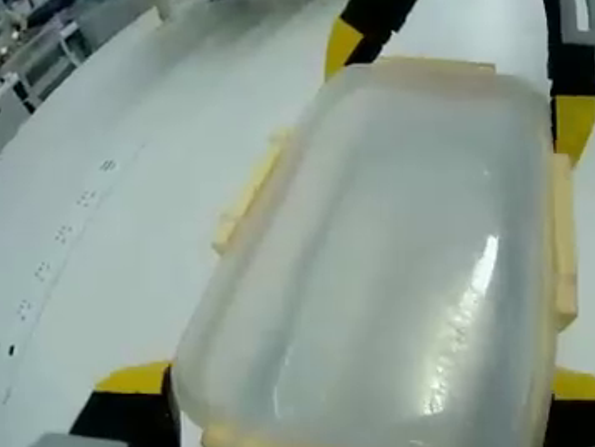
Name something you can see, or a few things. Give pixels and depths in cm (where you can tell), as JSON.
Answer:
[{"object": "clear plastic food container", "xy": [389, 294]}, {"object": "worktop", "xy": [97, 194], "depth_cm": 30.1}]

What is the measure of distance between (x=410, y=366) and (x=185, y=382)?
0.063 metres

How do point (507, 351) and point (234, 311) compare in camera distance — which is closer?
point (507, 351)

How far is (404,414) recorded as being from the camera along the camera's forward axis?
7.2 centimetres

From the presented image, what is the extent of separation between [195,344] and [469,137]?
4.43 inches

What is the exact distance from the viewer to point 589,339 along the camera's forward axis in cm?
11.5

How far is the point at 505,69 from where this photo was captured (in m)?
0.241

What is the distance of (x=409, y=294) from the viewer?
9.0cm

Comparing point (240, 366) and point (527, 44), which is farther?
point (527, 44)

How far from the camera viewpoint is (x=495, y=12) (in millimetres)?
308

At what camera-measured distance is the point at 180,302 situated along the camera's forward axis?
200 mm

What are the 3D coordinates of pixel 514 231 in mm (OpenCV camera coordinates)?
(63, 3, 89)

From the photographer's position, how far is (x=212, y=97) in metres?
0.336

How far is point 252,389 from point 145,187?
23.6 cm

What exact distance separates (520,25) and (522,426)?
39.0 cm

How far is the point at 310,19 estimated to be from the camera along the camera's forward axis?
1.303 feet

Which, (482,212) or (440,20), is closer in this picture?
(482,212)

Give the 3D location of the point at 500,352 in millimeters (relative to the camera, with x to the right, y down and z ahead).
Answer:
(49, 33, 73)
